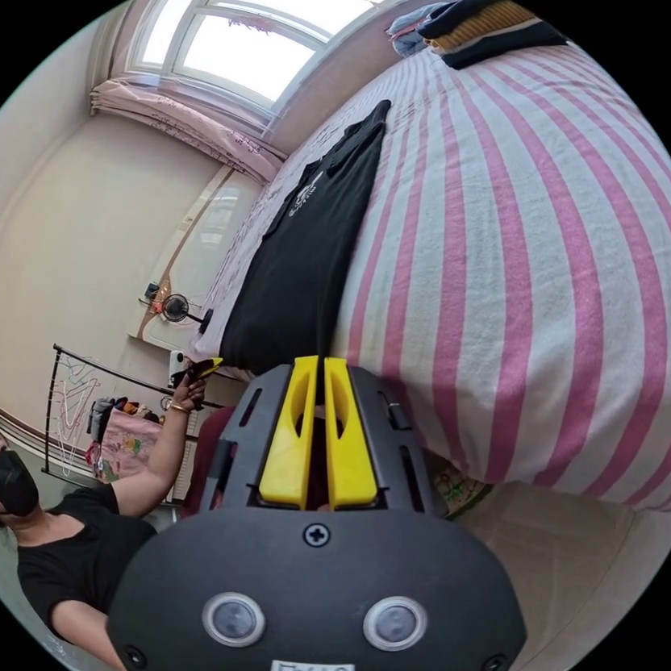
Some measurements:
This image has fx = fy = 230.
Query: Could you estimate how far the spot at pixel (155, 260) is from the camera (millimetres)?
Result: Roughly 1657 mm
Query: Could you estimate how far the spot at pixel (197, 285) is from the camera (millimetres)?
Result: Roughly 1824 mm
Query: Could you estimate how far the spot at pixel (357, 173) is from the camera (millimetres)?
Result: Roughly 327 mm
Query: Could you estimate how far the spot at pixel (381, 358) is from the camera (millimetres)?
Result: Roughly 169 mm
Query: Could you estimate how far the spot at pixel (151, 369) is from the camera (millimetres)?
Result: Roughly 1604 mm
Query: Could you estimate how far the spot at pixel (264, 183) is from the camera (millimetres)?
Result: Roughly 2192 mm
